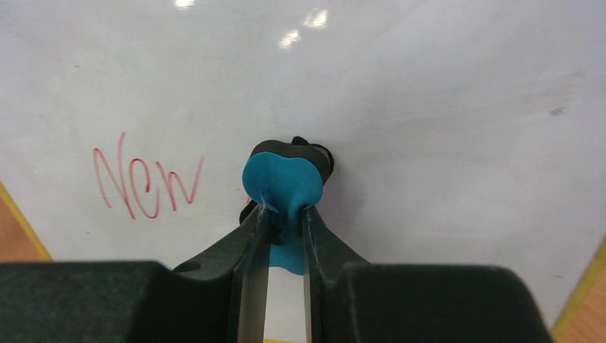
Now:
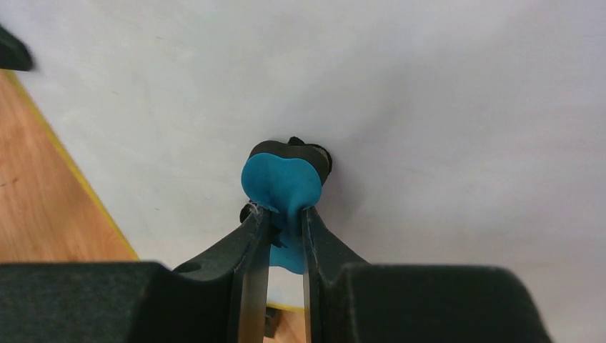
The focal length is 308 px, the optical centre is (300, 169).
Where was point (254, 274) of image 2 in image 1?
on the gripper
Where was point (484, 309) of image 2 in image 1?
on the gripper
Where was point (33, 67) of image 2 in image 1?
out of view
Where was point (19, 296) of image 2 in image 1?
on the gripper
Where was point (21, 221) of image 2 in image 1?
out of view
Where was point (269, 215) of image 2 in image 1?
on the gripper
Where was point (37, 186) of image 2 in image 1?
out of view
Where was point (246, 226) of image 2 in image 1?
on the gripper
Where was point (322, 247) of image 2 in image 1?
on the gripper
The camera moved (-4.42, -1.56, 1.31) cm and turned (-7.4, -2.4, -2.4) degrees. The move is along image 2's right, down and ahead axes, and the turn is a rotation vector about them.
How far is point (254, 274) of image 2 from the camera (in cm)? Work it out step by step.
In image 1: it moves with the camera, so can't triangulate
Depth ≈ 6.5 cm
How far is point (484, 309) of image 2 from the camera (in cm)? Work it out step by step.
In image 1: it moves with the camera, so can't triangulate
Depth ≈ 3.2 cm
